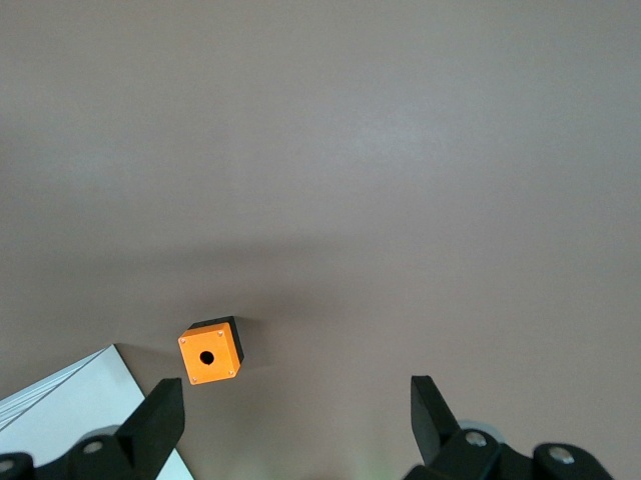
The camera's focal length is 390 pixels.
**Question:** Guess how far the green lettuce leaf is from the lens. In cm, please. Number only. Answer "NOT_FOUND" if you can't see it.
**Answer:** NOT_FOUND

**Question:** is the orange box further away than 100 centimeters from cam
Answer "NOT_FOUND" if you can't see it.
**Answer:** Nope.

